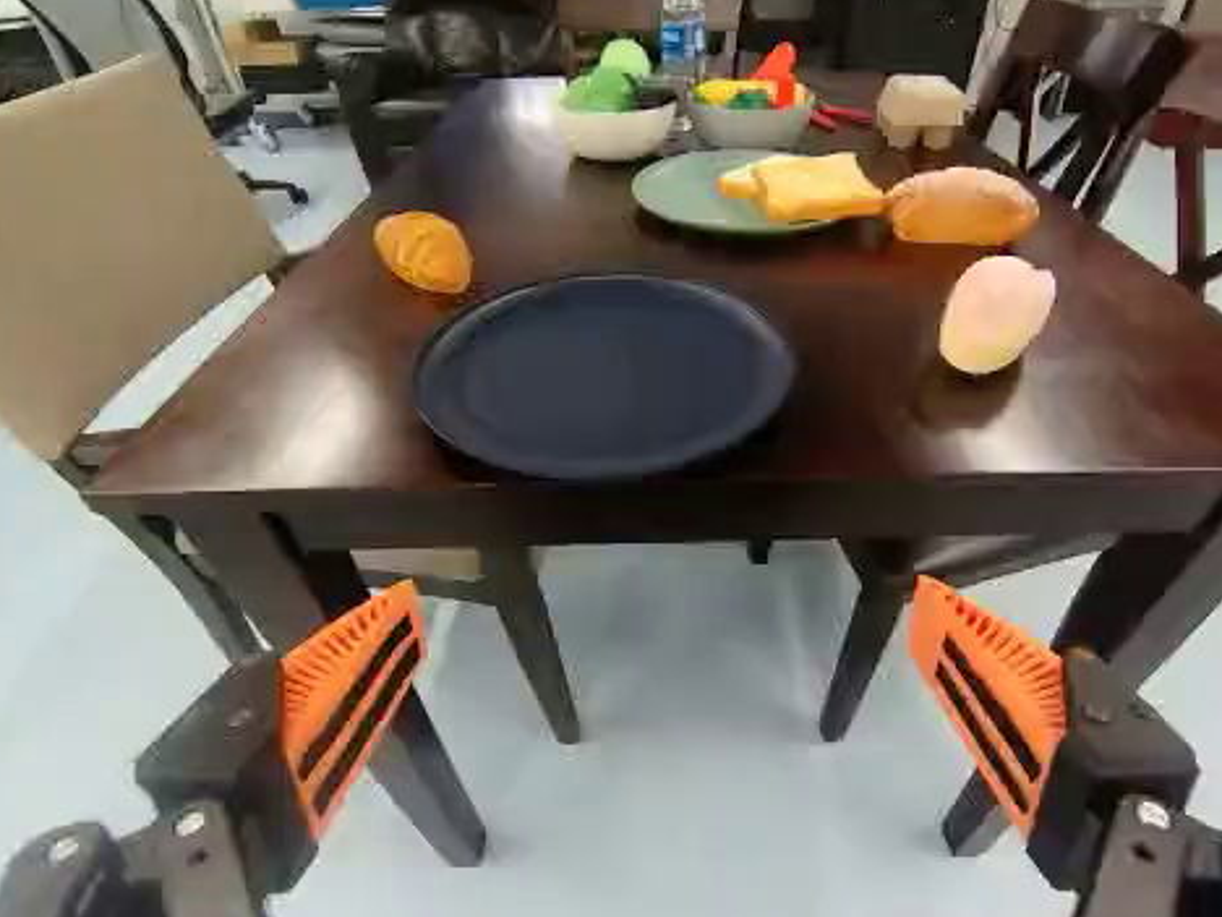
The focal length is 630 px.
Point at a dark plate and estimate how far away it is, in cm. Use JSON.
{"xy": [604, 374], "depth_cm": 41.8}
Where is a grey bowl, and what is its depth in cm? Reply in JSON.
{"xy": [753, 126], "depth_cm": 76.5}
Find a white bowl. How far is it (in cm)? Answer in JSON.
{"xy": [614, 137], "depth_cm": 76.5}
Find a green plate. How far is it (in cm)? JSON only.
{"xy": [685, 194], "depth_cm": 68.8}
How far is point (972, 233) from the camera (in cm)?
58.9
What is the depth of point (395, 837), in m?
0.861
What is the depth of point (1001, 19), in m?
3.581
